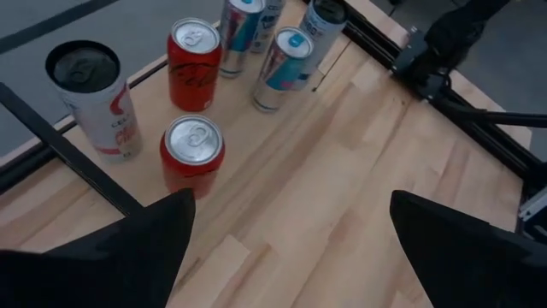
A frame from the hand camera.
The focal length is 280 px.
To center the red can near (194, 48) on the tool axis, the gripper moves 10.4 centimeters to the left and 6.4 centimeters up.
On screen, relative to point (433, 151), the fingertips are lower.
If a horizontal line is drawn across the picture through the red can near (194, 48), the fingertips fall below it.
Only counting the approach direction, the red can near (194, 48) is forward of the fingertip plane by 24.2 centimeters.
